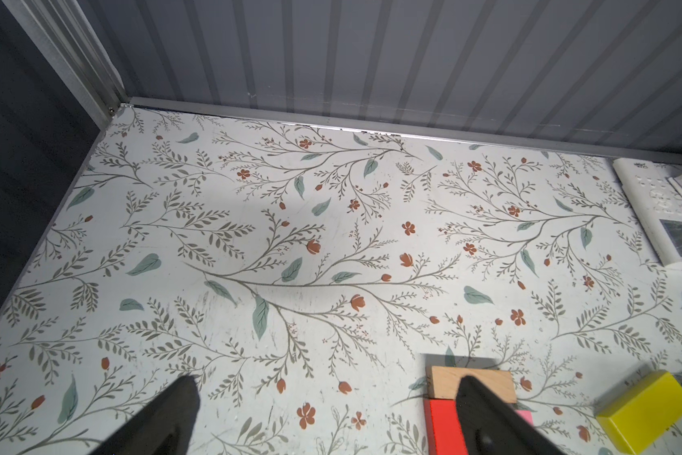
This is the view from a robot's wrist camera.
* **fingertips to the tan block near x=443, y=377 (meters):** 0.195
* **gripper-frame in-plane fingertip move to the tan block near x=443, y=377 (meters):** right 0.106, then down 0.130
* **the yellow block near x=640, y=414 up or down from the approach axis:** down
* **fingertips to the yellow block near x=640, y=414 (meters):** 0.334
